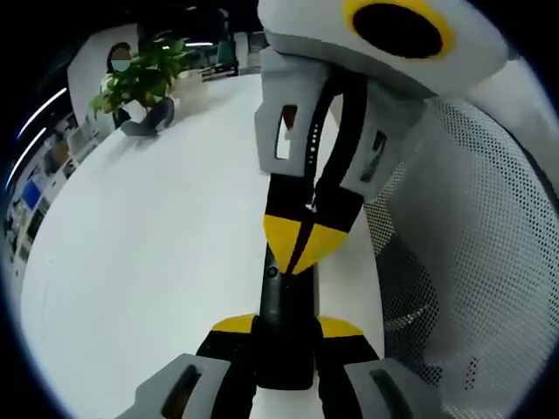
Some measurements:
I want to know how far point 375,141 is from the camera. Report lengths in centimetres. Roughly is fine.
8 centimetres
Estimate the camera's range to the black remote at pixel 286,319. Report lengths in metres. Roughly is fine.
0.11 metres
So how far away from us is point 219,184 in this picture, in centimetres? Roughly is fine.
22 centimetres
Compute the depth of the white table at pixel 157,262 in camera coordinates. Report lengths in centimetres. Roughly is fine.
15 centimetres
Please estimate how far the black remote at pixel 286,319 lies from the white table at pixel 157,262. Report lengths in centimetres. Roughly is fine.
14 centimetres
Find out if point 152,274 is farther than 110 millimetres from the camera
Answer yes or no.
yes
